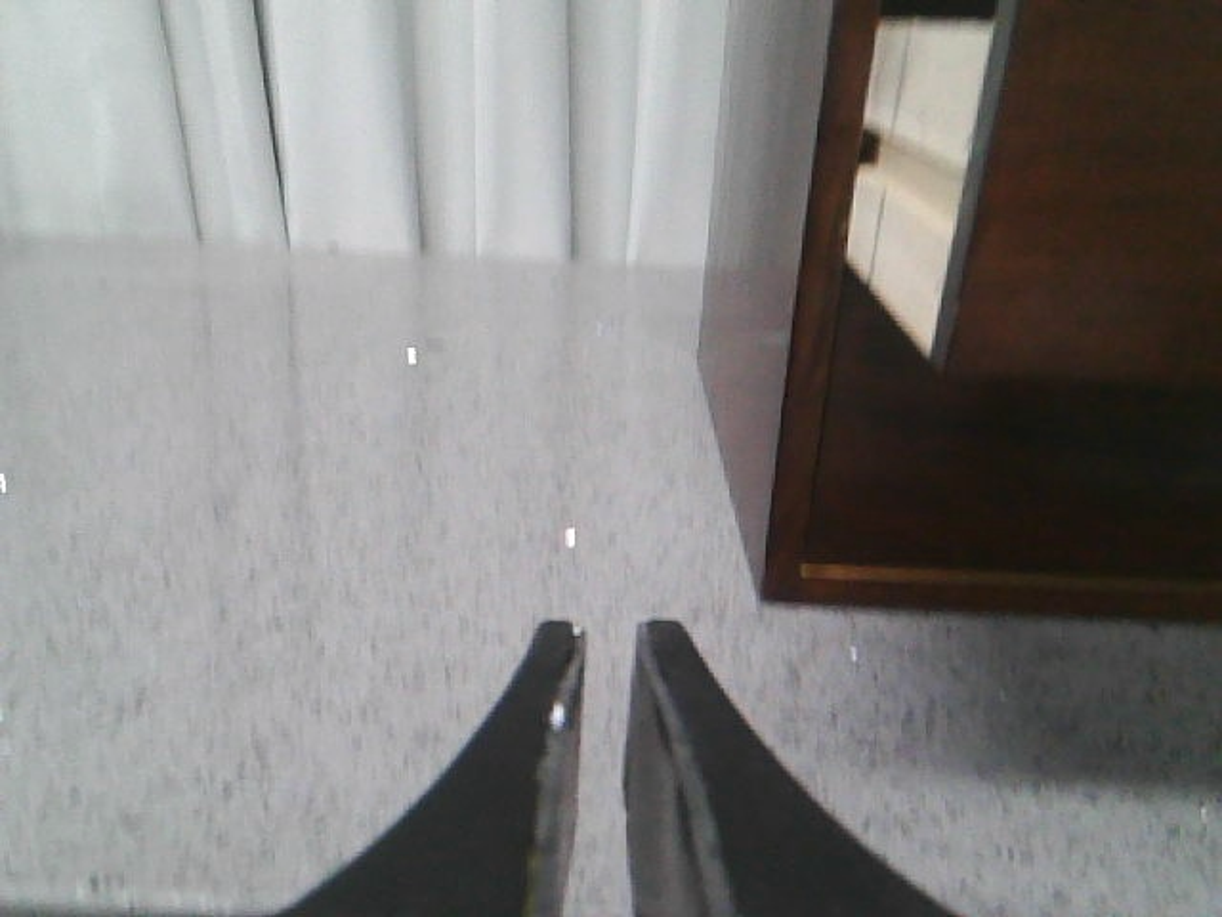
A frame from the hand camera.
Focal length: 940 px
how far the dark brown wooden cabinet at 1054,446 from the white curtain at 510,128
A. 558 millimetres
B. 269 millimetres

A. 558 millimetres

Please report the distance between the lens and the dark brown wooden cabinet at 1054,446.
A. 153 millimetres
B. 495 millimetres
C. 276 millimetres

C. 276 millimetres

